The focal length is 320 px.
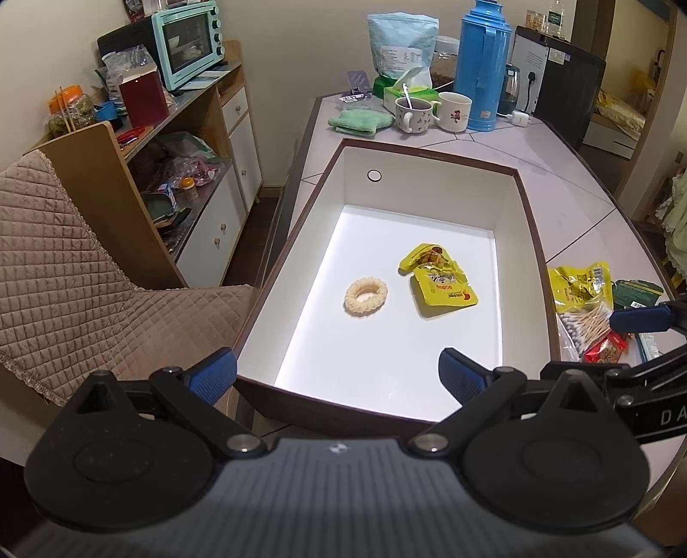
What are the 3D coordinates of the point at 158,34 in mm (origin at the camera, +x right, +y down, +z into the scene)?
(-546, -728, 654)

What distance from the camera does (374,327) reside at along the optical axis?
0.36m

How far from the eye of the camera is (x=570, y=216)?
49.3cm

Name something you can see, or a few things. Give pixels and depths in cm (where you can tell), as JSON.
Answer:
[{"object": "cream ring-shaped scrunchie", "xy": [365, 296]}, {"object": "blue thermos", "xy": [482, 64], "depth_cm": 57.2}, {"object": "quilted chair", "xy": [64, 279], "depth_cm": 53.9}, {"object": "green cloth", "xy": [358, 120], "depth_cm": 66.2}, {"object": "mint oven", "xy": [185, 41], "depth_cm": 82.6}, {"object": "yellow snack packet", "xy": [437, 279], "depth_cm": 37.8}]

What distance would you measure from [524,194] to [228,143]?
1127mm

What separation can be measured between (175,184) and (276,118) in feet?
2.13

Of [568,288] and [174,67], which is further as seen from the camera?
[174,67]

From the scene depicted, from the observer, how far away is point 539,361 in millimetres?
228

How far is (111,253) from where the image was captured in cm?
76.3

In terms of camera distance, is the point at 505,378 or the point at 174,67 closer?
the point at 505,378

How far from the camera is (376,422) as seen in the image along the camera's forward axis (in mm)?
196

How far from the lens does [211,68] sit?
104.5 centimetres

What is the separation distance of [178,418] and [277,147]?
1599 mm

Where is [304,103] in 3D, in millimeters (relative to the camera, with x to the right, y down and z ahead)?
(-152, -779, 1314)

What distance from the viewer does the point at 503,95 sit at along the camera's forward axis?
0.74 meters

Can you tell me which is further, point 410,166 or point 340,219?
point 340,219

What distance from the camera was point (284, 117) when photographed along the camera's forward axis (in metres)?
1.37

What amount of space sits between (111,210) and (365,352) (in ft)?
2.37
